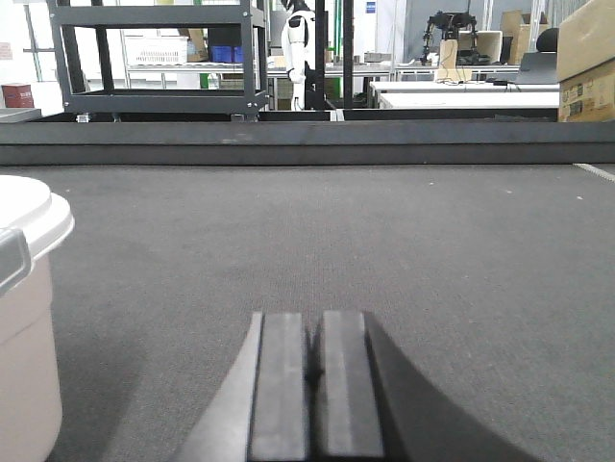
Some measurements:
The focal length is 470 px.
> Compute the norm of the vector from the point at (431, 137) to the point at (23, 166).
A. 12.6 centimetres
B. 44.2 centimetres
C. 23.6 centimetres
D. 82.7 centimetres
D
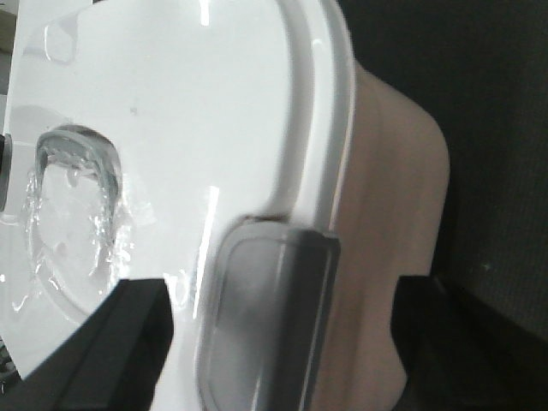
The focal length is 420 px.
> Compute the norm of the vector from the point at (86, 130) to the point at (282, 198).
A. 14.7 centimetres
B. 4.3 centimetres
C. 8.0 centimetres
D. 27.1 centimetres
A
